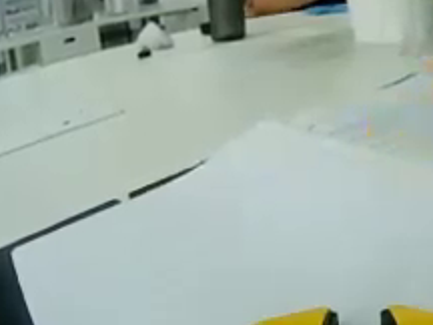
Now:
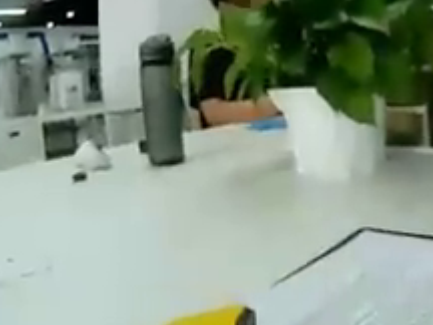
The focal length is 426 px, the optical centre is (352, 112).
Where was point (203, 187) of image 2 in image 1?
[265, 53]
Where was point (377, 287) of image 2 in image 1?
[428, 109]
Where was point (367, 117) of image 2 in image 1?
out of view
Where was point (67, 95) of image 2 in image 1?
out of view
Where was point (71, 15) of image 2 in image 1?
out of view
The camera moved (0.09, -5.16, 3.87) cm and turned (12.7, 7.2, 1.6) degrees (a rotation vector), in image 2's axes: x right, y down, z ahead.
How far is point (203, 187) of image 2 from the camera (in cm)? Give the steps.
In image 1: (265, 53)
Lens distortion: too large to triangulate
Depth ≈ 55.9 cm
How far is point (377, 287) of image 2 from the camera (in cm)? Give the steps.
In image 1: (428, 109)
Lens distortion: too large to triangulate
Depth ≈ 26.7 cm
